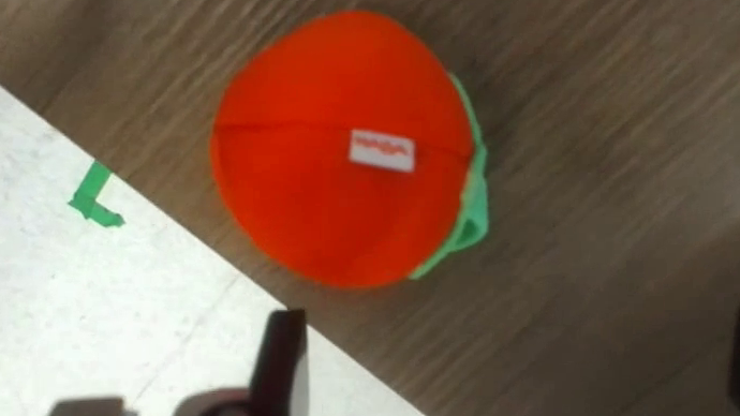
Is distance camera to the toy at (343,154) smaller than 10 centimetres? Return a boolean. False
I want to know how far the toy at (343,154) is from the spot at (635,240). Estimated: 9.2 centimetres.
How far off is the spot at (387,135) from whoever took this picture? 13.4 centimetres or so.
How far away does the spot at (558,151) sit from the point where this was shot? It's 18.5 centimetres away.
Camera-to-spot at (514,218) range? 19.1 centimetres or so.
